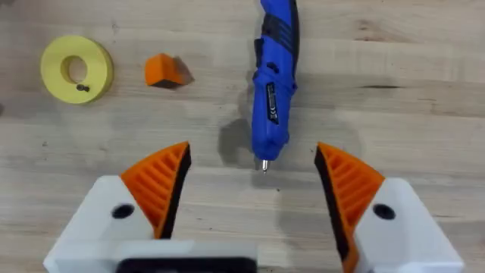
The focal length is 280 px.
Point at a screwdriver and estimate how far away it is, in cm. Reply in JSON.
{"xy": [274, 83], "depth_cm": 33.1}
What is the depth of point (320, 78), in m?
0.370
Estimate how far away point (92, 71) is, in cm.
36.2
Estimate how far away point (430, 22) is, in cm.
35.7
